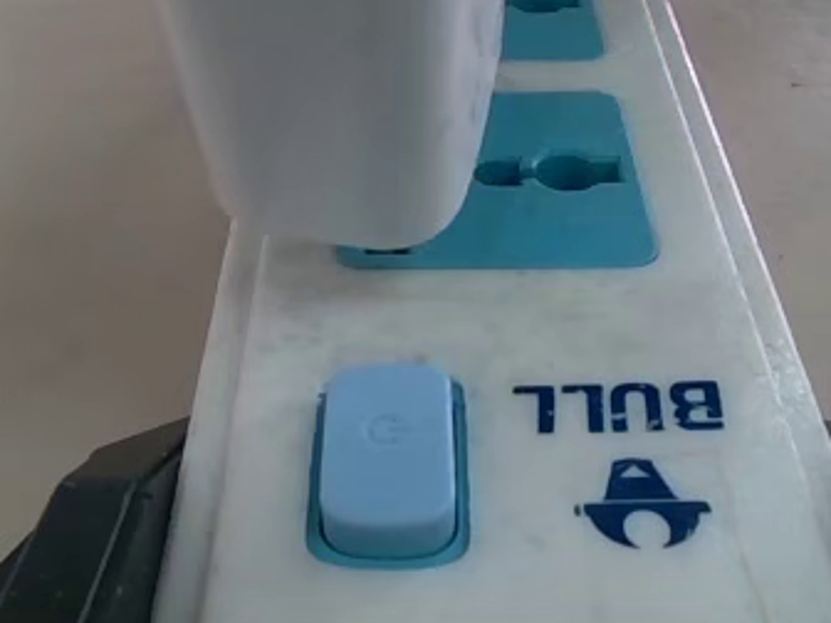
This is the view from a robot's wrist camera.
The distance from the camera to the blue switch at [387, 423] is 83 mm.
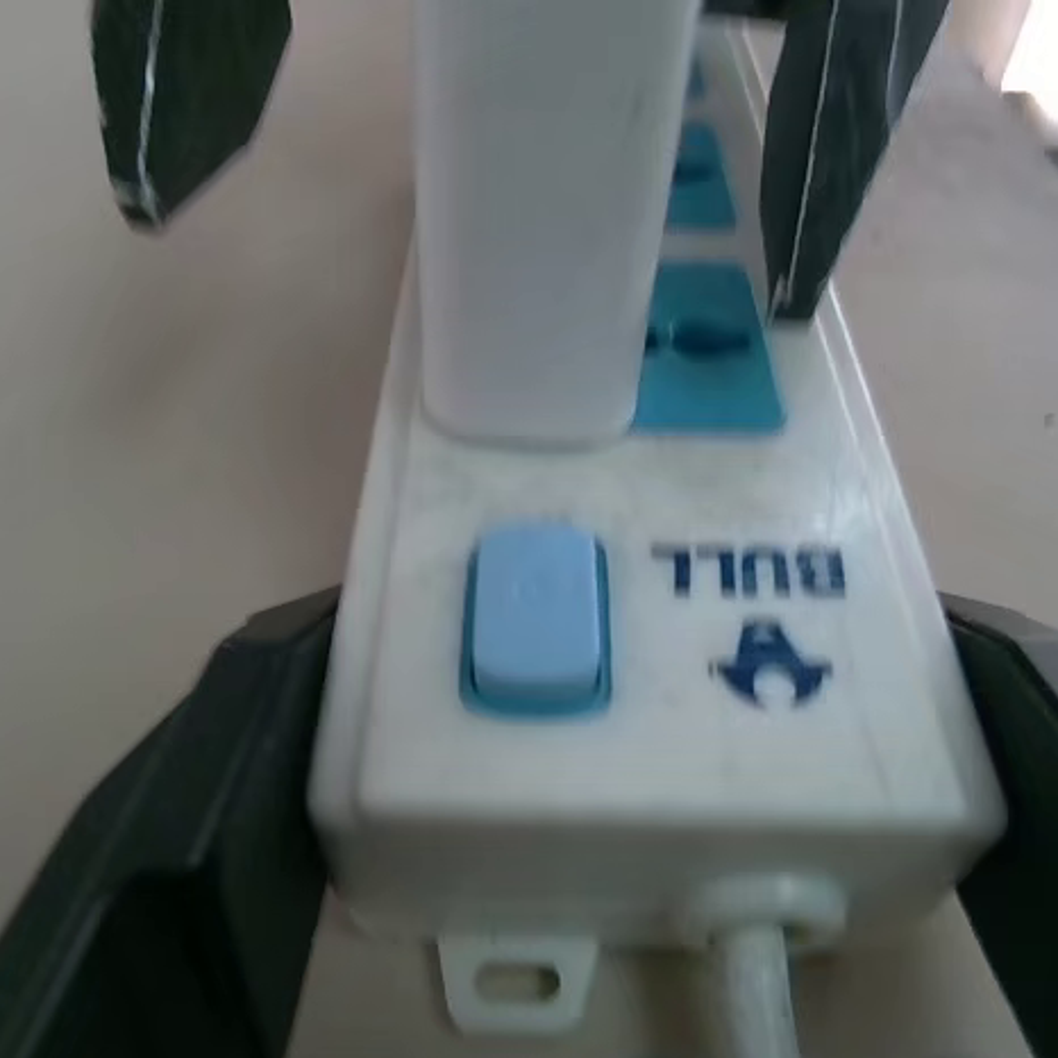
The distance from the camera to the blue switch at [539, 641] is 79 mm.
